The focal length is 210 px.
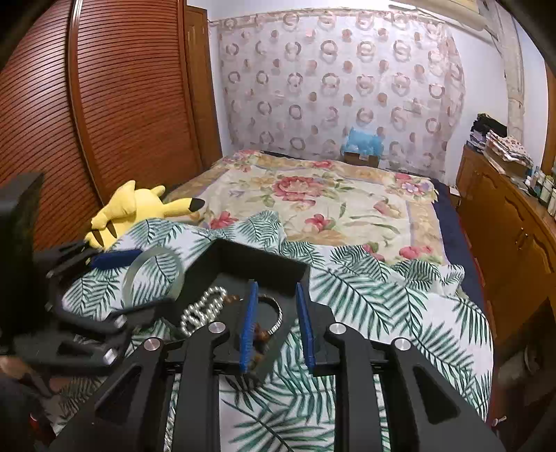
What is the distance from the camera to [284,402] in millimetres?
162

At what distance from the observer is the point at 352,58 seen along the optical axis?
1.269 m

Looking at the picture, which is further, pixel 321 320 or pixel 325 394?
pixel 325 394

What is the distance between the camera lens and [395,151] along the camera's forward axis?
1608 millimetres

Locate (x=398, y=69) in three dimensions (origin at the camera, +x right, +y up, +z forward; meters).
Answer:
(1.013, 1.372, 1.162)

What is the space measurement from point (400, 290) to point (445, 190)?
1.192 metres

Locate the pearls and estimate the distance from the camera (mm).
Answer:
(203, 308), 242 mm

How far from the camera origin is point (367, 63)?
1.249 m

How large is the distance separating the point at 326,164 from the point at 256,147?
112.8 cm

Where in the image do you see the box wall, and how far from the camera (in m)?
[257, 264], 0.259 m

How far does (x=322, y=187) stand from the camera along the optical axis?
42.29 inches

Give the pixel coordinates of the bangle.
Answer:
[130,278]

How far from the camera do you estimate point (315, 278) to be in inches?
11.03

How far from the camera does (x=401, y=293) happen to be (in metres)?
0.242

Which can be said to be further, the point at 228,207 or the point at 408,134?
the point at 408,134

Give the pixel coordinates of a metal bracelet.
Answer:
(279, 312)

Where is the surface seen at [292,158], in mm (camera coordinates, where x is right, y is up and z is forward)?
(109, 524, 1402)

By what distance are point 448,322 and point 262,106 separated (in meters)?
2.168

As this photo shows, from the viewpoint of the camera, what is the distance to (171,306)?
0.143m

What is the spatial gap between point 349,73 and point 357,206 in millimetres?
1354

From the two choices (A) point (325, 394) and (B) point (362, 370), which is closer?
(B) point (362, 370)

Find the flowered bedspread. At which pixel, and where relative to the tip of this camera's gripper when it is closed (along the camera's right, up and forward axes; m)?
(330, 205), offset (0.241, 0.166, 0.808)
